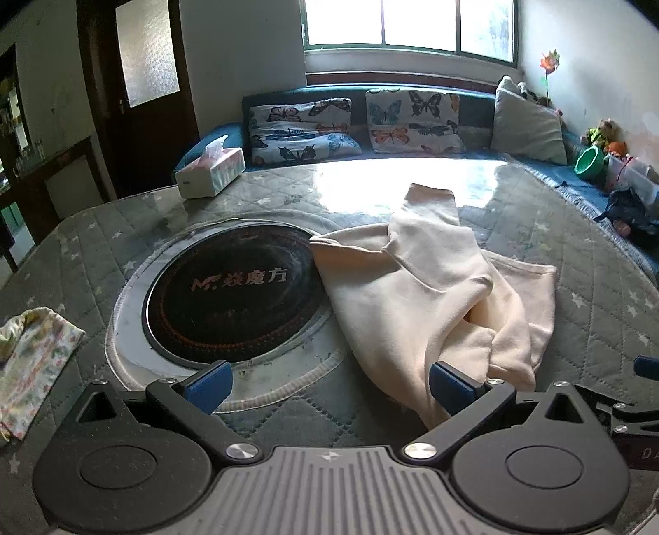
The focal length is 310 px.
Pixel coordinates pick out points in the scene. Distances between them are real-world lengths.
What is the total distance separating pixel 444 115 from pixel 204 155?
1.65 meters

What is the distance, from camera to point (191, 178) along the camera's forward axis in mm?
460

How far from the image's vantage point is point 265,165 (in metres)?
1.42

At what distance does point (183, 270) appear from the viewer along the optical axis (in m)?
0.33

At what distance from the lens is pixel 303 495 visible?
47 mm

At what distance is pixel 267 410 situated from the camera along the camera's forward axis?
7.84 inches

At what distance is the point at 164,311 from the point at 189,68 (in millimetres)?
1947

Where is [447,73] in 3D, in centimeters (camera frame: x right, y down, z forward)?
(98.3, -183.1, 197.4)

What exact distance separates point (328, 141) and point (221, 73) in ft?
2.88

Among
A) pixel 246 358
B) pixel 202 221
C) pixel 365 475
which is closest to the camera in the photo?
pixel 365 475

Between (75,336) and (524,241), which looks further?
(524,241)

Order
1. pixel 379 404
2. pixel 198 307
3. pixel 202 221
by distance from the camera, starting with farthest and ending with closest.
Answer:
pixel 202 221
pixel 198 307
pixel 379 404

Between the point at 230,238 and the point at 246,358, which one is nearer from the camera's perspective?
the point at 246,358

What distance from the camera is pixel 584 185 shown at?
1.24m

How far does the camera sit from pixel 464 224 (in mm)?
364

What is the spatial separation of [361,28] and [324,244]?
8.567ft

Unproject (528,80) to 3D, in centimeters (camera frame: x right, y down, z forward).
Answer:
(179.8, -191.1, 185.3)

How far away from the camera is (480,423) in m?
0.07

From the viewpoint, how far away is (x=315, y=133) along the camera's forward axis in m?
1.53

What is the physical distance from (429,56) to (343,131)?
1303 millimetres

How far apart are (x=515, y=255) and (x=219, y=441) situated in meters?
0.36

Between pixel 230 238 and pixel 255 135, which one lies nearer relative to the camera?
pixel 230 238

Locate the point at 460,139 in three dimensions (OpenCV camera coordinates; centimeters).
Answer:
(79.5, -92.1, 160.0)
